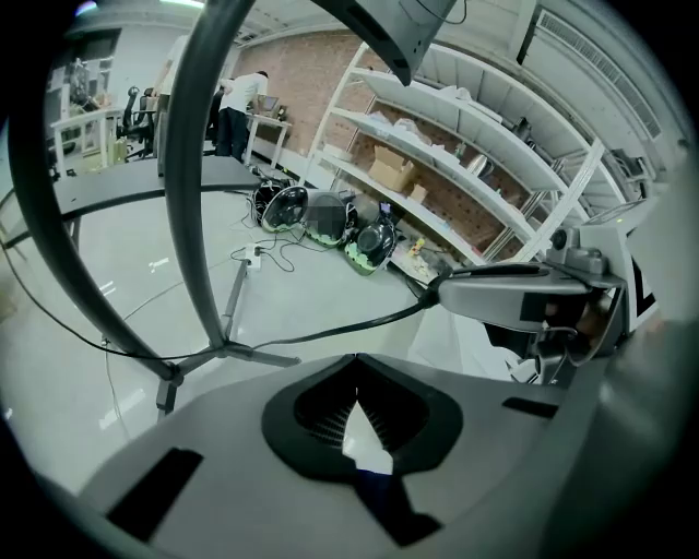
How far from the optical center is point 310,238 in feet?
4.317

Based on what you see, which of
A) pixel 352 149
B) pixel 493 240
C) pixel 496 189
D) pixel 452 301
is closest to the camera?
pixel 452 301

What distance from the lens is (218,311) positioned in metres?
0.613

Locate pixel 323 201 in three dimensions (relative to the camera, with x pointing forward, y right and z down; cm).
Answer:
(107.5, -20.7, -51.4)

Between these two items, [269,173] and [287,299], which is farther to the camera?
[269,173]

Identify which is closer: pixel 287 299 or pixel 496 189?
pixel 287 299

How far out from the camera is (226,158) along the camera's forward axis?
297mm

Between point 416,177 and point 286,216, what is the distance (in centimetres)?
140.9

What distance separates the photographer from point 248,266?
823 mm

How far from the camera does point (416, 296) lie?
145.4cm

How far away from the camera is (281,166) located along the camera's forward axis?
7.368ft

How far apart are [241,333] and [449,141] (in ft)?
7.399

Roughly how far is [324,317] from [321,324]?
5.4 cm

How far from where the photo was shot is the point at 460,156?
1118mm

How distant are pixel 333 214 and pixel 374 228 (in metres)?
0.303

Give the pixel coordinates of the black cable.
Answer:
(378, 321)

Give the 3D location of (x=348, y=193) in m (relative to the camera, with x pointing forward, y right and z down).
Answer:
(1.274, -0.040, -0.673)

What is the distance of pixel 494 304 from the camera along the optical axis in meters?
0.085
